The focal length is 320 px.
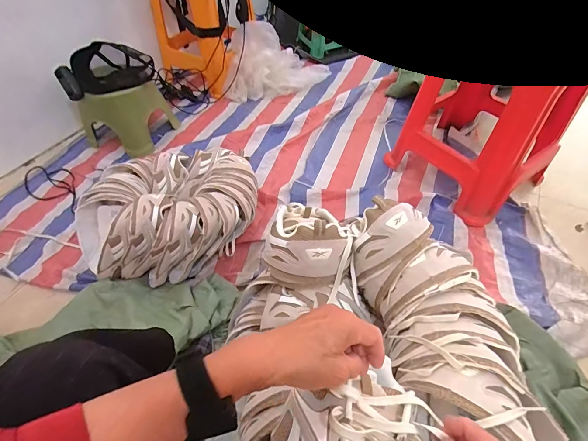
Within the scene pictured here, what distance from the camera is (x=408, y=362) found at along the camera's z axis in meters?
0.400

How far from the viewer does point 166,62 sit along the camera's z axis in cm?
155.7

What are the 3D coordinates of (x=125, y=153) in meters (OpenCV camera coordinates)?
(-0.687, -0.273, 1.289)

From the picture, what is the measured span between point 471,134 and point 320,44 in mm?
965

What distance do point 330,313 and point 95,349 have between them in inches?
9.75

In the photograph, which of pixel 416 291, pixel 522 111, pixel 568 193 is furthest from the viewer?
pixel 568 193

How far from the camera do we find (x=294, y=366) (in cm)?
25.2

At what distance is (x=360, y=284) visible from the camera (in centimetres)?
50.7

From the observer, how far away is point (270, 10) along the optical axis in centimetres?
169.8

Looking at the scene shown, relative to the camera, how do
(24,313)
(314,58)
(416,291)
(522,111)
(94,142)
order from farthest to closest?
(314,58)
(94,142)
(24,313)
(522,111)
(416,291)

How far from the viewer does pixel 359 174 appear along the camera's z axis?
1.153 metres

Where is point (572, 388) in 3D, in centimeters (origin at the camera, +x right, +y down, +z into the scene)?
(59.4, 35.9, 67.5)

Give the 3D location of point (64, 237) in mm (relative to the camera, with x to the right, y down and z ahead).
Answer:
(-750, 57, 1037)

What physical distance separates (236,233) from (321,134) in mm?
621

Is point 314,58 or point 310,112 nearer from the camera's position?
point 310,112

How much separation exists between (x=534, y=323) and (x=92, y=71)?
1550 millimetres

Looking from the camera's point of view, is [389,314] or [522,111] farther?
[522,111]

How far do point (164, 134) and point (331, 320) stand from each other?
130.6cm

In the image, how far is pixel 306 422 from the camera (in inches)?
11.98

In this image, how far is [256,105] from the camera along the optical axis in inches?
57.73

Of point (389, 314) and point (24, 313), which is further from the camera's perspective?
point (24, 313)

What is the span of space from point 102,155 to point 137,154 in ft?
0.591

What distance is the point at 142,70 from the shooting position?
113.8 centimetres
